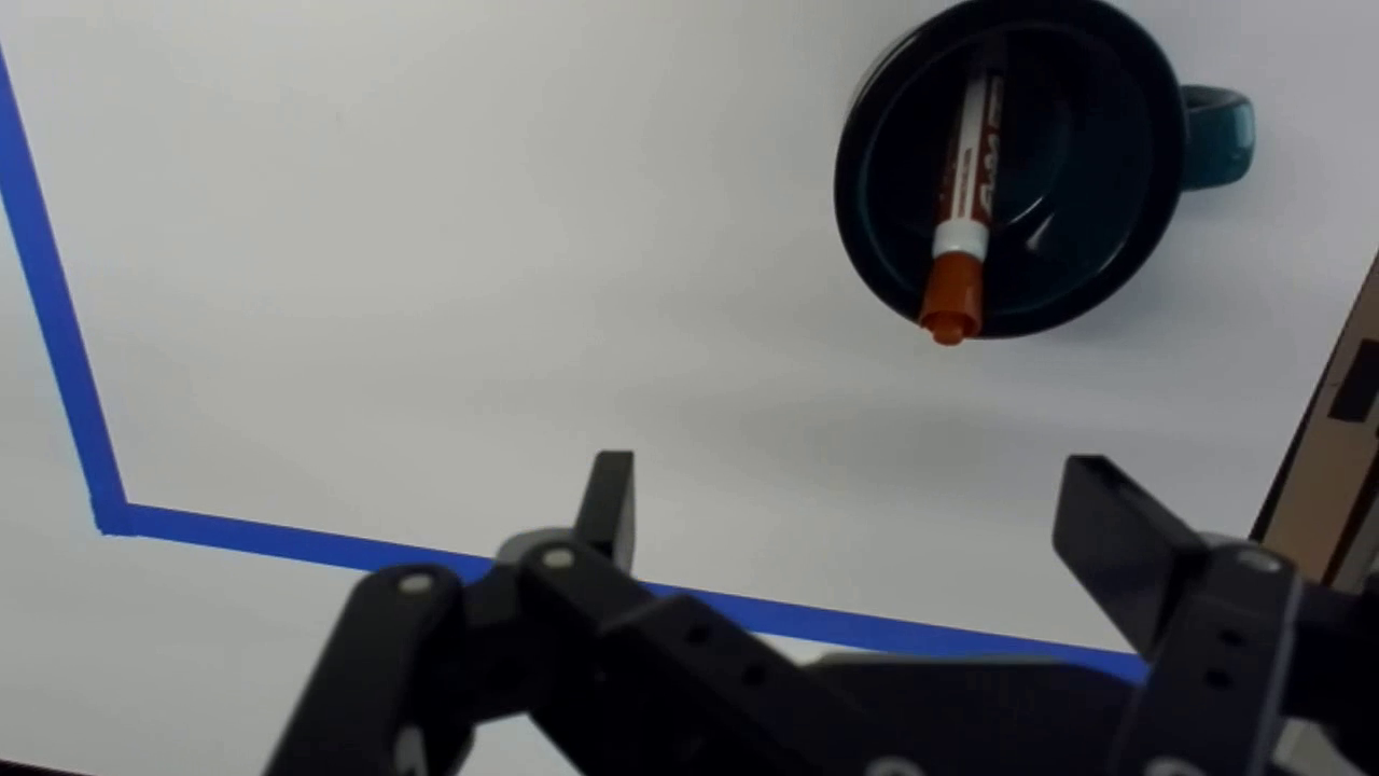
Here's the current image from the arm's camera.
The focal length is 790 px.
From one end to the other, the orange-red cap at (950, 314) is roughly 31 mm.
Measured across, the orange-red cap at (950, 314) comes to 17 mm.
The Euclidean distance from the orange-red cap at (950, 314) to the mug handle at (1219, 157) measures 93 mm.
